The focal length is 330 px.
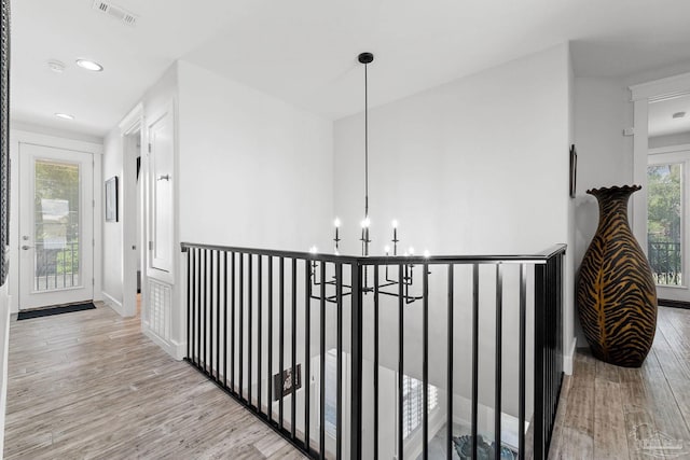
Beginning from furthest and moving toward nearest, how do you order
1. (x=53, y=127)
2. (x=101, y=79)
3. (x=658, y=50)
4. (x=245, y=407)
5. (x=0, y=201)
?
1. (x=53, y=127)
2. (x=101, y=79)
3. (x=658, y=50)
4. (x=245, y=407)
5. (x=0, y=201)

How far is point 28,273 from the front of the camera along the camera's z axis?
429 cm

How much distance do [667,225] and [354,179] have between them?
4583mm

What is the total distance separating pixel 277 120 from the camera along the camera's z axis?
3.51 metres

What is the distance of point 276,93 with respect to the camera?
3.36 m

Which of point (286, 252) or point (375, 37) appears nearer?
point (286, 252)

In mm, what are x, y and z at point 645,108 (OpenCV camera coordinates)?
(2612, -1060, 2846)

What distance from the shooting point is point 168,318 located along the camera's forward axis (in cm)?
287

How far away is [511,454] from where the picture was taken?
335cm

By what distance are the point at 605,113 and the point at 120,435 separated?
438cm

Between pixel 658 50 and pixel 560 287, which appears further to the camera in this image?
pixel 658 50

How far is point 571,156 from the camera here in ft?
8.33

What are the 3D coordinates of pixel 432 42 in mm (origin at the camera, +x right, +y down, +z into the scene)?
(661, -1411, 2461)

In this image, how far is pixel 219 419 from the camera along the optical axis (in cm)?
192

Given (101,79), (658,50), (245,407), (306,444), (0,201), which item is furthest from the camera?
(101,79)

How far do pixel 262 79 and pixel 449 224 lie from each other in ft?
7.28

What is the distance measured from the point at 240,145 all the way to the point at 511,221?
252 centimetres

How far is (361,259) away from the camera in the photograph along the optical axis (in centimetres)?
138

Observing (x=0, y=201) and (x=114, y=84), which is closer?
(x=0, y=201)

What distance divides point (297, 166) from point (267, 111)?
0.66 meters

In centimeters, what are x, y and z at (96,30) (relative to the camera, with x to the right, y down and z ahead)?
(-175, -140, 230)

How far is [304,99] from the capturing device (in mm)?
3527

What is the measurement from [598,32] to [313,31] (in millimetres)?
2021
